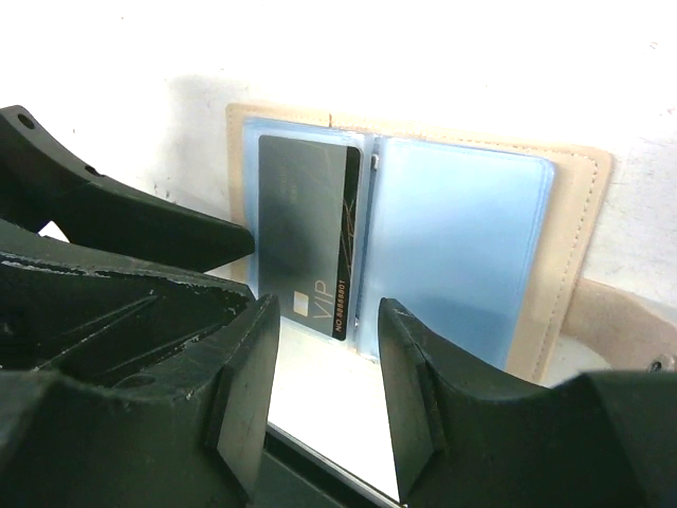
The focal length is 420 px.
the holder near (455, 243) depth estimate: 15 cm
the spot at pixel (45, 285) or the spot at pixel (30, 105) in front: the spot at pixel (45, 285)
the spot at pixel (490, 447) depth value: 5 cm
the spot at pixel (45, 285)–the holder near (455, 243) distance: 14 cm
